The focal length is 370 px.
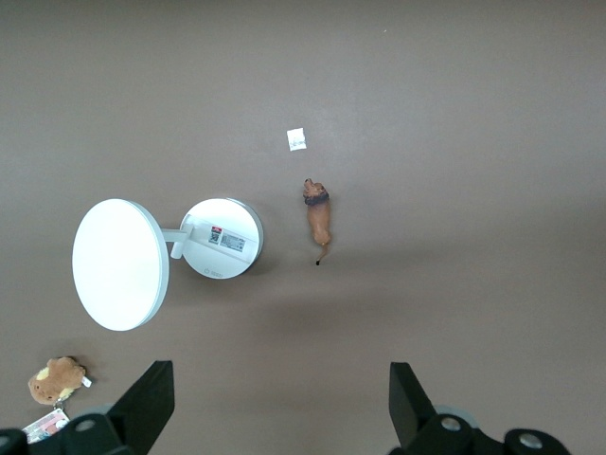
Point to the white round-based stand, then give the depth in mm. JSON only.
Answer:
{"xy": [221, 238], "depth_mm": 532}

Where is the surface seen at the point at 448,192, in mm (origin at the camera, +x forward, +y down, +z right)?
(536, -57, 209)

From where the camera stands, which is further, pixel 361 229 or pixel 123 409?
pixel 361 229

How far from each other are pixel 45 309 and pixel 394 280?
560mm

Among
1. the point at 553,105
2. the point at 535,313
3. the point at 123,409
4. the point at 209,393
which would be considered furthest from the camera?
the point at 209,393

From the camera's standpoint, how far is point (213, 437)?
1.982 feet

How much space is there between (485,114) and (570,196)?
0.174 m

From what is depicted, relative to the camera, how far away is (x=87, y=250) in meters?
0.334

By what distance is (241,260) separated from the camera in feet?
1.755

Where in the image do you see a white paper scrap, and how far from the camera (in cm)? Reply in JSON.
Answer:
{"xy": [297, 139], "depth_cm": 53.7}

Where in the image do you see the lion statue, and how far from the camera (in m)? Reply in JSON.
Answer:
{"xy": [319, 216], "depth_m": 0.500}

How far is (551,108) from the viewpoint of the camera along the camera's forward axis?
1.687 feet

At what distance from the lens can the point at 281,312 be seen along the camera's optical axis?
1.875 feet

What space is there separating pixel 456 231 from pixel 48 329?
0.666 m

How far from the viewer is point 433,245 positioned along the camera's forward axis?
0.547 meters

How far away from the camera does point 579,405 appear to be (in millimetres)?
565

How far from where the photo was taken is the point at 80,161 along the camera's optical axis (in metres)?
0.557

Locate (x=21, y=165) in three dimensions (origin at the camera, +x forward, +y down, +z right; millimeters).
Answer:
(562, -102, -440)

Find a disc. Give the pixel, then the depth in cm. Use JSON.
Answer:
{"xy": [118, 263], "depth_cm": 31.9}

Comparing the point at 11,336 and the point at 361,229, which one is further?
the point at 11,336

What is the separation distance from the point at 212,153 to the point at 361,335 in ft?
1.173

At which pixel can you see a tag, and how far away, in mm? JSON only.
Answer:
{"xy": [47, 426], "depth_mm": 607}
